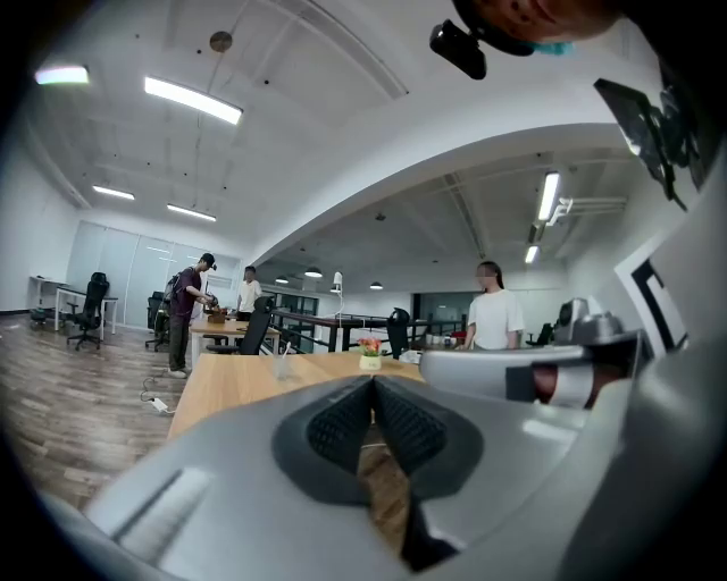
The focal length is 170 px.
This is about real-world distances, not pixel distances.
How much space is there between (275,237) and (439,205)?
10.968 ft

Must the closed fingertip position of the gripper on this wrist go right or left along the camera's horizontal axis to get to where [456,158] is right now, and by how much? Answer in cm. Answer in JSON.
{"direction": "right", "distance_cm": 58.4}

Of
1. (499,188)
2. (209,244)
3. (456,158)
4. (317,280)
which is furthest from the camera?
(317,280)

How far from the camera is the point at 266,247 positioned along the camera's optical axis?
3.21 meters

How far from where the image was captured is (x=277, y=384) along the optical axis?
600 millimetres

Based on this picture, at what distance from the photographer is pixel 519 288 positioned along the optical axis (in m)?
4.54

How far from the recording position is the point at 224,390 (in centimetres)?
44.3

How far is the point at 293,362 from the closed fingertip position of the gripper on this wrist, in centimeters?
97.5

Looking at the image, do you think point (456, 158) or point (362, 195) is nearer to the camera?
point (456, 158)

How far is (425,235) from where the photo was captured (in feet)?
14.93

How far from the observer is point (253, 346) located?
1247 mm

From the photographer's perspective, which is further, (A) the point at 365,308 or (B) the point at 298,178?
(A) the point at 365,308

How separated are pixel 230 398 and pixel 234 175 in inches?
161.59

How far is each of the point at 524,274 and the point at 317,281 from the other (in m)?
7.33

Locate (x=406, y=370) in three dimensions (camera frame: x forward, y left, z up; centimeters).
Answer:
(92.2, -22.4, -46.2)

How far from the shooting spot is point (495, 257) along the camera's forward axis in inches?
202.65

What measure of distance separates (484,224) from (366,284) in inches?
177.62

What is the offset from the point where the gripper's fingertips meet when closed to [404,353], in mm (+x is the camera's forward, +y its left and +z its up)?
(1530, -371, -580)

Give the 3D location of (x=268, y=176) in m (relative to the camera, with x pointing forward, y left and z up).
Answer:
(2.725, 1.930, 2.244)

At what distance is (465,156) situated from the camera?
862mm

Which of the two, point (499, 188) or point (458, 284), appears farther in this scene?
point (458, 284)

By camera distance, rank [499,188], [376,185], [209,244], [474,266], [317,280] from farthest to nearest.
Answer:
[317,280] > [474,266] > [209,244] > [499,188] > [376,185]

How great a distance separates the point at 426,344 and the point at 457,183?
2558 millimetres

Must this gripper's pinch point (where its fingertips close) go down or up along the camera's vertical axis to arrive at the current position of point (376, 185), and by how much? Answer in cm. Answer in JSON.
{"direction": "up", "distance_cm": 91.9}

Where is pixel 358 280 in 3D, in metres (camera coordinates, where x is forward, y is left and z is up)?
(6.844, 0.352, 0.390)

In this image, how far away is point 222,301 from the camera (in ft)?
13.88

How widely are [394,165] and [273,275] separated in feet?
20.47
